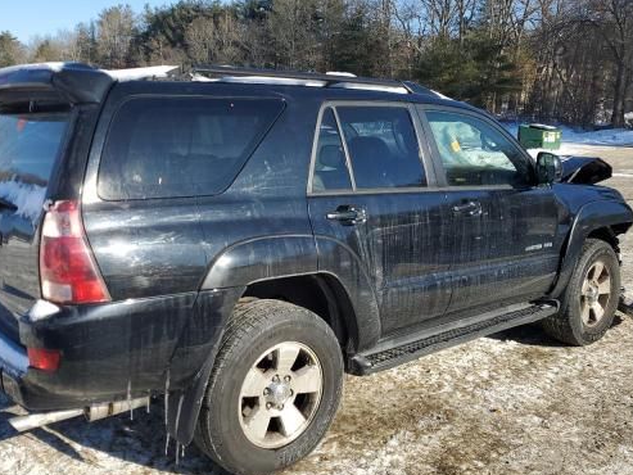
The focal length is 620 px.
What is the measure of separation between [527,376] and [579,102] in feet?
161

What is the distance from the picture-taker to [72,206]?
2.40 metres

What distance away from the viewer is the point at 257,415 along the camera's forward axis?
2910 mm

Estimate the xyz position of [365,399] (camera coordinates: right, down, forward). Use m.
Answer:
(0.30, 0.99, 3.81)

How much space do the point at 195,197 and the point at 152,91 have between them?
1.60 feet

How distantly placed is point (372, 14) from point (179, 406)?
180ft

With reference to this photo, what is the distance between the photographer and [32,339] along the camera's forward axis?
2.40 meters

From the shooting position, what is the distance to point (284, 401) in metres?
2.98

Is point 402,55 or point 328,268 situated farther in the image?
point 402,55

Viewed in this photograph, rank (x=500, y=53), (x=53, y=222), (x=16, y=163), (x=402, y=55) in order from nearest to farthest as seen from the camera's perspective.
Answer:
(x=53, y=222) → (x=16, y=163) → (x=500, y=53) → (x=402, y=55)

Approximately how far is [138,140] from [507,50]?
46.7m

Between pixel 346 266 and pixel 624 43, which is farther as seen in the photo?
pixel 624 43

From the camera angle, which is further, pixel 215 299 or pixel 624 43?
pixel 624 43

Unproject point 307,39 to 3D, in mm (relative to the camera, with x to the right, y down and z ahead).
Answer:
(-795, -17216, 54441)

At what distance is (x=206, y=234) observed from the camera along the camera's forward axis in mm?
2652

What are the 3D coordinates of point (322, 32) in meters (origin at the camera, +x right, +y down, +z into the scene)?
(0.55, -18.06, 55.37)

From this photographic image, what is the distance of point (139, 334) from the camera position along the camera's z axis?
2505 millimetres

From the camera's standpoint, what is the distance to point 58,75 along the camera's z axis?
2.55 metres

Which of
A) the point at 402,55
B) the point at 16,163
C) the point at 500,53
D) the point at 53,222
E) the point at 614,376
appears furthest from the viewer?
the point at 402,55

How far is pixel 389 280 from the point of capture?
3390 mm

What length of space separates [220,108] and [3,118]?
1.28m

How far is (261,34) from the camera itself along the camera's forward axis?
5785 cm

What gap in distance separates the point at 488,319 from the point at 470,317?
17 cm
